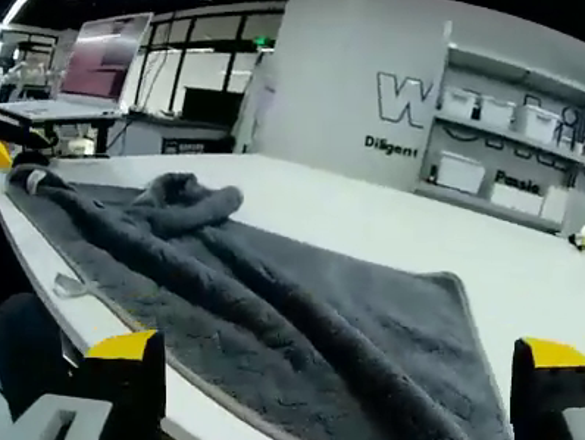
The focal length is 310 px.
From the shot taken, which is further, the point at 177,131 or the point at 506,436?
the point at 177,131

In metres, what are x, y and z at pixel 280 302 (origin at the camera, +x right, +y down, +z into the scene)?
(-0.011, 0.069, 0.256)

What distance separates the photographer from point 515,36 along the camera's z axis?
6.764 feet

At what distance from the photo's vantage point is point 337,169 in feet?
10.00

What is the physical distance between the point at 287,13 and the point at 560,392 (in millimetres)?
3575

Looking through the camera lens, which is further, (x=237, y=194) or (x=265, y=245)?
(x=237, y=194)

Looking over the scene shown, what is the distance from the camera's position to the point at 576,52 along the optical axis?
1772 millimetres

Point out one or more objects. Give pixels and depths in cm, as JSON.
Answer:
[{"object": "towel", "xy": [287, 318], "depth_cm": 24.0}]

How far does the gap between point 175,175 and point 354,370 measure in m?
0.39

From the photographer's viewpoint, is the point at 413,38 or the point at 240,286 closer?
the point at 240,286

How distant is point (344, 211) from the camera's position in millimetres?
692

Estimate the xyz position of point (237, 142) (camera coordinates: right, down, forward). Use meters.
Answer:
(-0.539, -0.737, 2.890)

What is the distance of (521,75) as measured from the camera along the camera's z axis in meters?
1.86

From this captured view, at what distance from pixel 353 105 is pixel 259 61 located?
104.1 cm

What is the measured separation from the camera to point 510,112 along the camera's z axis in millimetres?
1875

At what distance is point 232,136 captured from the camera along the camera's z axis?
2.95 meters

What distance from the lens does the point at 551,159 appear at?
2.15m

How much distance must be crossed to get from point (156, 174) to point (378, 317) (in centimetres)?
59.6
